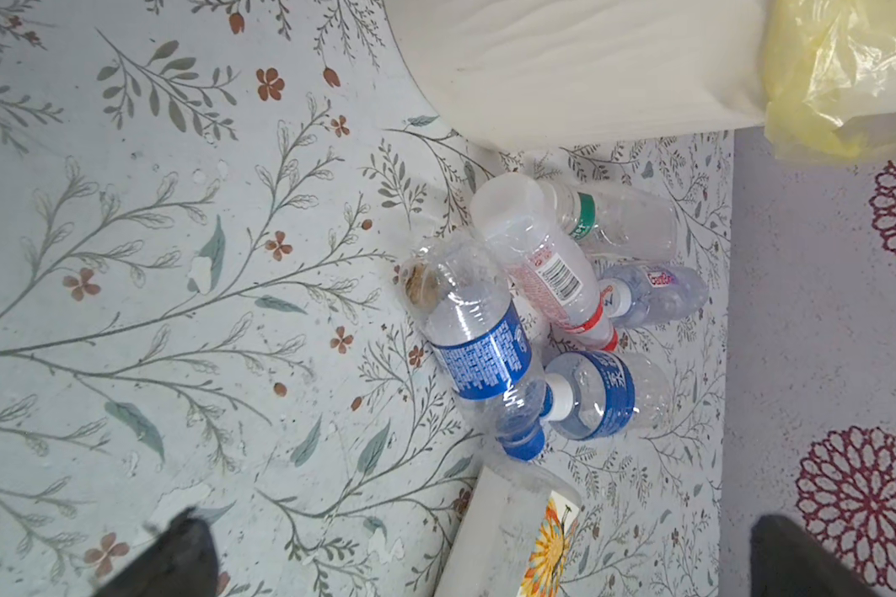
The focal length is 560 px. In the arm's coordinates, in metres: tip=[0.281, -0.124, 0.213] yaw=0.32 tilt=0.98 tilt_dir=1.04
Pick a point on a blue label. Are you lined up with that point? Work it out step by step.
Blue label: pixel (490, 361)
Where the gripper would land, going straight down: (97, 400)
Gap right in the picture ≈ 0.186 m
Gap up in the picture ≈ 0.003 m
Picture right, in the arm's axes = (cos(yaw), sin(yaw)) = (cos(0.32), sin(0.32)) = (0.949, 0.315)
Picture up, in the arm's axes = (-sin(yaw), cos(yaw)) = (-0.315, 0.949)
Move = gap right * picture right + gap up * picture up = 0.186 * (0.949, 0.315) + 0.003 * (-0.315, 0.949) = (0.176, 0.061) m
Target = tip + move = (0.281, -0.124) + (0.176, 0.061) = (0.457, -0.063) m
Length of the move = sqrt(0.176^2 + 0.061^2) = 0.186 m
Lined up (within 0.02 m)? 0.186 >= 0.02, so no
